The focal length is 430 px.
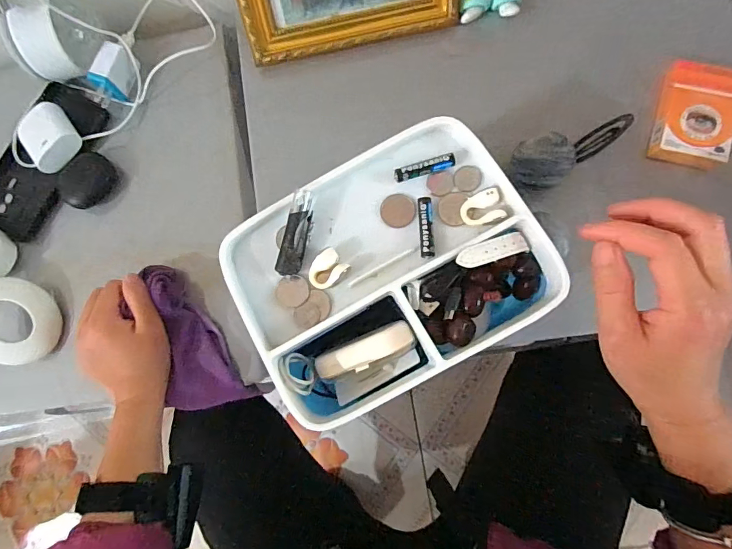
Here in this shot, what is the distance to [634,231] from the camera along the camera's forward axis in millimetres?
270

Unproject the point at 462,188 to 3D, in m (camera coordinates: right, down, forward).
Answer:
(0.068, -0.062, 0.315)

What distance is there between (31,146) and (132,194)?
106mm

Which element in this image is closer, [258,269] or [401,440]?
[258,269]

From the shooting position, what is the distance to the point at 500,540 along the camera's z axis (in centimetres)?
36.6

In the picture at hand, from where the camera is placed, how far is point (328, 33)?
1.379 ft

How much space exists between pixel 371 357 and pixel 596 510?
400mm

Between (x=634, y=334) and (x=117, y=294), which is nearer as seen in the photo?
(x=634, y=334)

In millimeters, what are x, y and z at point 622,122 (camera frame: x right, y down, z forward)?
(227, -136, 404)

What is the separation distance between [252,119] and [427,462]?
66.5 centimetres

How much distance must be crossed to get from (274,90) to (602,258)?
0.341m

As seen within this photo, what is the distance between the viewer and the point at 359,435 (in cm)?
80.9

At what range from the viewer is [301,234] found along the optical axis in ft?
0.983

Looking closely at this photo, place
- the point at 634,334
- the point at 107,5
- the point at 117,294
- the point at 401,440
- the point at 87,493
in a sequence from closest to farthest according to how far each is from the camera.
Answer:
the point at 634,334 → the point at 87,493 → the point at 117,294 → the point at 107,5 → the point at 401,440

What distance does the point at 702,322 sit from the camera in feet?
0.831

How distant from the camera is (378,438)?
2.657 feet

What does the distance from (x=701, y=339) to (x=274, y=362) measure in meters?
0.250

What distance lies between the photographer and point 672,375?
273 mm

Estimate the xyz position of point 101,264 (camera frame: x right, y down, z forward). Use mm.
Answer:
(-271, -11, 415)

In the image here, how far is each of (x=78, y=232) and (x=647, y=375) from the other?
503 mm

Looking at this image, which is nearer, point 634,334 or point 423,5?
point 634,334

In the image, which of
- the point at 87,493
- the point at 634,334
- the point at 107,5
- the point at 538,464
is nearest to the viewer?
the point at 634,334

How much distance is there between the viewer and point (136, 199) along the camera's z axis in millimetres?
428
